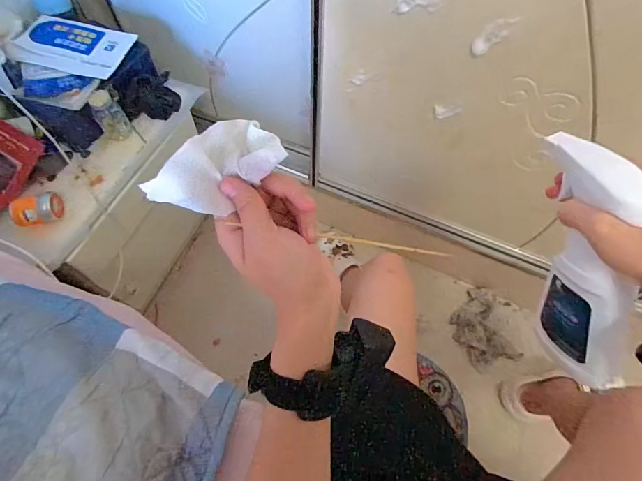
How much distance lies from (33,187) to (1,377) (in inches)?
15.53

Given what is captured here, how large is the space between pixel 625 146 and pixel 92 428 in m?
0.76

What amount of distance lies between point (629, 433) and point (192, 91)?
0.90 meters

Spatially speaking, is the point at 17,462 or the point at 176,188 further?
the point at 17,462

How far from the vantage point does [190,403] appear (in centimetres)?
45.2

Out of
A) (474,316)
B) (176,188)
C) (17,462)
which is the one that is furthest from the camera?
(474,316)

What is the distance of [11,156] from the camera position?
659 mm

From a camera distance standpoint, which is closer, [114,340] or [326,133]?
[114,340]

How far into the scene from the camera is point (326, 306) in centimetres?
27.4

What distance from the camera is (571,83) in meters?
0.54

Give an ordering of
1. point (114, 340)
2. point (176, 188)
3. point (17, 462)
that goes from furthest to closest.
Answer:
point (114, 340) → point (17, 462) → point (176, 188)

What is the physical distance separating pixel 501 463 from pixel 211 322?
75.9 cm

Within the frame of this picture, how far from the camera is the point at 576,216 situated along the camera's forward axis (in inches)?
12.80

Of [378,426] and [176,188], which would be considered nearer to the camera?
[176,188]

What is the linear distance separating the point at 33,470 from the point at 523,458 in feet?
3.23

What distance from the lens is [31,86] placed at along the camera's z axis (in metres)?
0.67

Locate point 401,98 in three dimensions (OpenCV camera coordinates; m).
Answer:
(0.144, -0.266, 0.731)

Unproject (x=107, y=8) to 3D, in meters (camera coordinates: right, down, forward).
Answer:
(-0.488, -0.530, 0.822)

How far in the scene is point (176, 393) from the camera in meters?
0.45

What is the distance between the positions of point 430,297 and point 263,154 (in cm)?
95.6

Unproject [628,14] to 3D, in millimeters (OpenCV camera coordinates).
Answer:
(339, -255, 454)

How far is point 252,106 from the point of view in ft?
3.03

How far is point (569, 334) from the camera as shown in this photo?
43.9 centimetres
